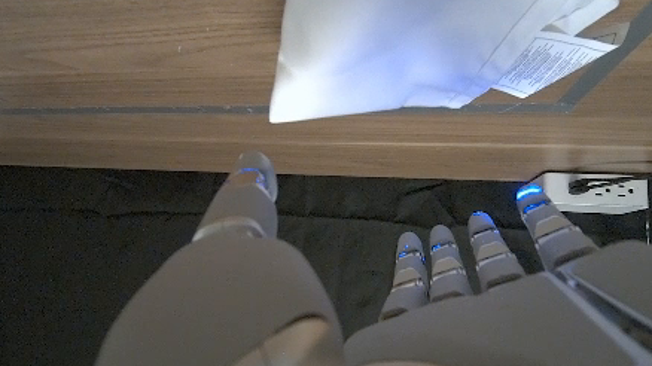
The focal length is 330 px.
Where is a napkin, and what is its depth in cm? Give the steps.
Position in the image: (447, 12)
Endpoints: (282, 26), (588, 26)
Size in pixels = 588 − 282 = 306 px
Real size ≈ 15.7 cm
Depth = focal length × real size / size in pixels = 330 × 15.7 / 306 = 16.9 cm
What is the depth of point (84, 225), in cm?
80.6
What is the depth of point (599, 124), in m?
0.328
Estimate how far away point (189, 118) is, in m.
0.392
